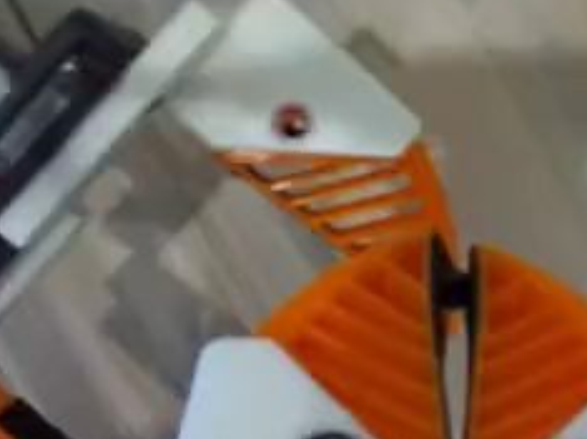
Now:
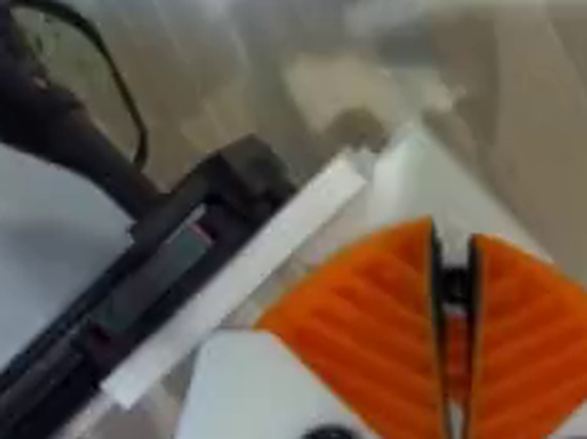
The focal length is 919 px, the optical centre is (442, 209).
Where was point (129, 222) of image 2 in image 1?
out of view
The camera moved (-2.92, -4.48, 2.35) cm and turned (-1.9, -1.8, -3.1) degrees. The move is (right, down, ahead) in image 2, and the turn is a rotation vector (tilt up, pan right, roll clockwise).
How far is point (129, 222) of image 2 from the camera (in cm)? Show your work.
In image 1: out of view, so can't triangulate
Depth ≈ 19.2 cm
